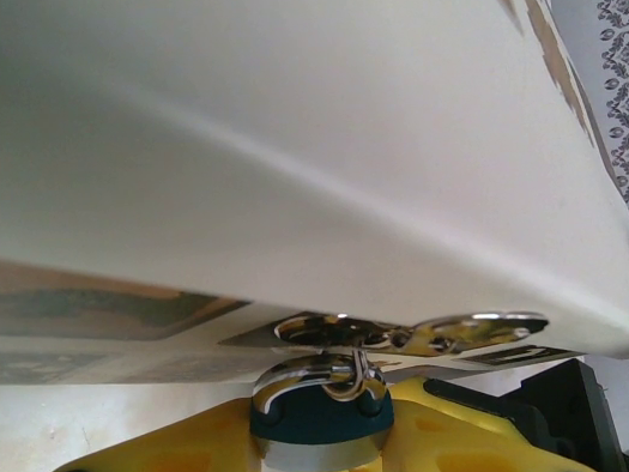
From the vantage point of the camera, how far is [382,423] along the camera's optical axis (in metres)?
0.080

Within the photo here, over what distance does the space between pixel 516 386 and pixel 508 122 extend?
343 millimetres

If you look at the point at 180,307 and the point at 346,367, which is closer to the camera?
the point at 180,307

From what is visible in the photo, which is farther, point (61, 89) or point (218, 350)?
point (218, 350)

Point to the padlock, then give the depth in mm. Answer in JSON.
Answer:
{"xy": [320, 421], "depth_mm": 78}

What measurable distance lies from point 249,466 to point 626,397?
2.217ft

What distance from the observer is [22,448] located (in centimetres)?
12.0

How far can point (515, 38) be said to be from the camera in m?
0.078

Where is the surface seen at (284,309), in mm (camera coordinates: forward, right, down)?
(62, -4, 10)

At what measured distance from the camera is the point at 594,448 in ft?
0.450

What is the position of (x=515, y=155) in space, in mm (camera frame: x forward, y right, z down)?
(69, 29, -12)

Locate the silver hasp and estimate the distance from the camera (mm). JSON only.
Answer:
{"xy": [423, 331], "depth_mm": 81}

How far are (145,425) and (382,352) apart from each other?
0.092 metres

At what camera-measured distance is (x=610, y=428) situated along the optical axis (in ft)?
0.474

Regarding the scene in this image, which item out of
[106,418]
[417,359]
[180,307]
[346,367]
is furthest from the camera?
[106,418]

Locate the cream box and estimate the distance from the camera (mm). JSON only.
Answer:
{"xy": [303, 176], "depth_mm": 40}

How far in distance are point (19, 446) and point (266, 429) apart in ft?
0.275

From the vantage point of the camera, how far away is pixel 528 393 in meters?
0.163

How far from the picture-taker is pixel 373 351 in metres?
0.089

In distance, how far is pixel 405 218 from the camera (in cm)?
4.8
